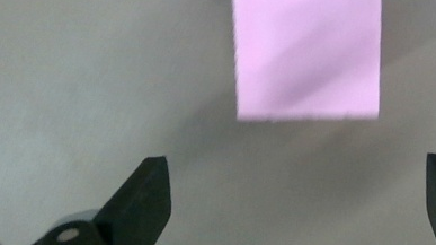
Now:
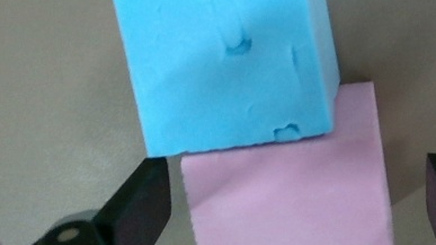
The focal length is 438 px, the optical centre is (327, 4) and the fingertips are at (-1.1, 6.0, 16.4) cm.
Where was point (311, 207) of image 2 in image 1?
[327, 26]
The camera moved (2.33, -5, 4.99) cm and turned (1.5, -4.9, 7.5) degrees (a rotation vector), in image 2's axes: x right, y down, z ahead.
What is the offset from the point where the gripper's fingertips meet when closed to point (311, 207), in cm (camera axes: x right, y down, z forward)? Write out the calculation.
Same point in image 1: (327, 26)
Lens distortion: small
Corrected for the turn = (327, 26) rotated by (-1.5, 4.9, -7.5) degrees = (368, 35)
Disparity in y = 35 - 207 = -172 px
Pixels from centre = 35 - 4 = 31 px
Depth = (focal length * move down - pixels from centre * move ahead) / disparity = (438 * (-5) - 31 * 4.99) / (-172) = (-2190 - 154.69) / (-172) = -2344.69 / (-172) = 13.6 cm
Right of the camera = (x - centre x) * depth / focal length = (311 - 327) * 13.6 / 438 = -0.5 cm
Down from the camera = (y - centre y) * depth / focal length = (207 - 4) * 13.6 / 438 = 6.3 cm
Offset = (right, down, depth) - fingertips = (-0.5, 6.3, 13.6) - (-1.1, 6.0, 16.4) = (0.6, 0.3, -2.8) cm
Between the fingers? maybe
